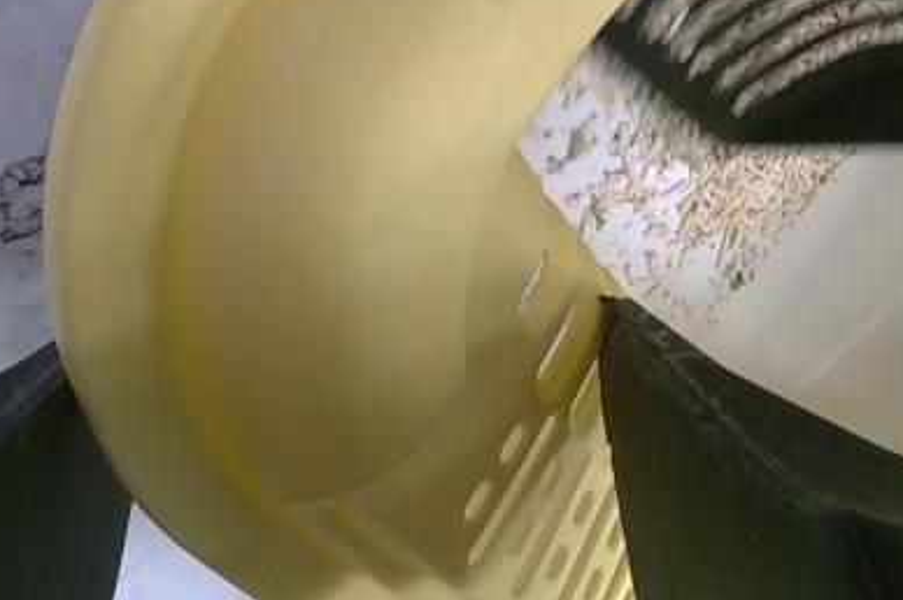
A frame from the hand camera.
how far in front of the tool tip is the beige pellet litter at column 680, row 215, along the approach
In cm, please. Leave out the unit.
9.4
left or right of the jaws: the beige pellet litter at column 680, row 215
right
